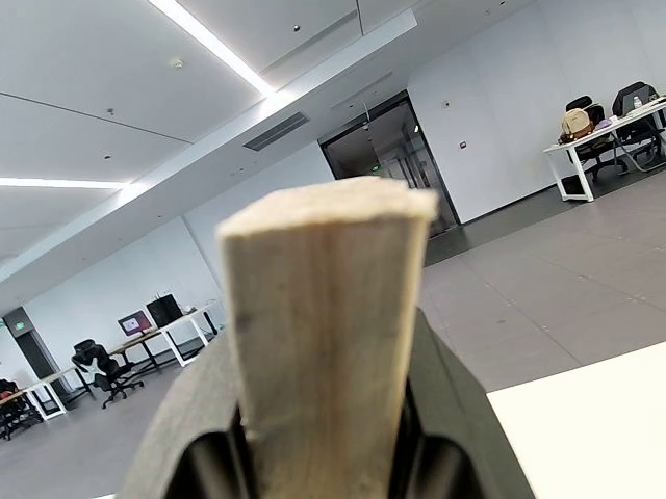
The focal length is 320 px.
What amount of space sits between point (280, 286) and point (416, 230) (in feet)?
0.075

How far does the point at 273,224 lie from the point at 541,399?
52.1cm

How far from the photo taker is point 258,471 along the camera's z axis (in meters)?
0.062

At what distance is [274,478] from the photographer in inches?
2.46

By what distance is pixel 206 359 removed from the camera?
6.8 cm

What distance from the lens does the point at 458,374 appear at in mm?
64

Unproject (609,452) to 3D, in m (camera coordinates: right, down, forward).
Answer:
(0.294, 0.194, 0.329)

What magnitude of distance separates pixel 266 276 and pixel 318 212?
0.042 ft

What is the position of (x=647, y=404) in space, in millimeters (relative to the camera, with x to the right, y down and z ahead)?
(363, 156, 356)

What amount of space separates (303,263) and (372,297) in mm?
12

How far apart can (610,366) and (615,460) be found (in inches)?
6.21

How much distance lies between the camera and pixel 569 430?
37.3 cm

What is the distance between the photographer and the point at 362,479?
0.063 meters

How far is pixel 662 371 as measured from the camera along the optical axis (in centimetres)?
38.5

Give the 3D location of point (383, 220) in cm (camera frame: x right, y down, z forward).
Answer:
(0.8, -0.7, 4.7)

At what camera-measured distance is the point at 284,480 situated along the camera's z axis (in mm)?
62

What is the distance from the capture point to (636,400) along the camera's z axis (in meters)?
0.368
